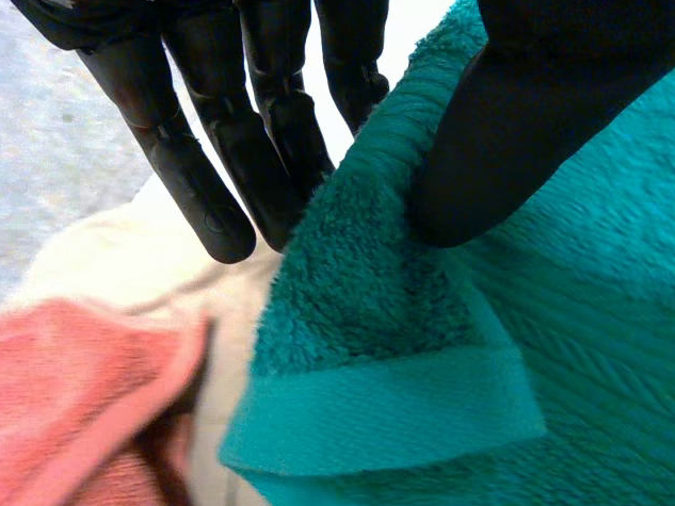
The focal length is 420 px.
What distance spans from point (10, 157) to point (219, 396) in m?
0.39

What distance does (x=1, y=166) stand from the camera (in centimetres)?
40.6

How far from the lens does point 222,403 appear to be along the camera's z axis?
17.1 centimetres

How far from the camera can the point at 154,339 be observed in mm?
190

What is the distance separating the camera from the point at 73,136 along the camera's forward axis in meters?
0.43

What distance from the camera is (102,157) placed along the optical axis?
45.1cm

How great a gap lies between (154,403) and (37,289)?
0.15 metres

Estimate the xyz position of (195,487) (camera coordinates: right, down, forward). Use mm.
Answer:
(-52, 86, 151)

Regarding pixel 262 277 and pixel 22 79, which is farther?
pixel 22 79

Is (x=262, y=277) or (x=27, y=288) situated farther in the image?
(x=27, y=288)

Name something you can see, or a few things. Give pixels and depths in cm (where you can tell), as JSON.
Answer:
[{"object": "pink cloth", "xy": [81, 403], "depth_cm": 15.1}, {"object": "towel", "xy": [571, 316]}]

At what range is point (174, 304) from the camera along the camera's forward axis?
0.683 feet

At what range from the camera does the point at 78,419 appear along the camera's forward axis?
144mm

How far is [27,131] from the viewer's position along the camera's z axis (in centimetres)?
41.0

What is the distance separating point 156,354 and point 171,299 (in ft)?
0.12

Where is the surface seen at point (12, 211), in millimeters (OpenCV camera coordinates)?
(-330, -42, 420)

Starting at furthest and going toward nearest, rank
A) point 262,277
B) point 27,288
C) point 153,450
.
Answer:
point 27,288 > point 262,277 > point 153,450

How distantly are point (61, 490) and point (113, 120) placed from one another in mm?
418
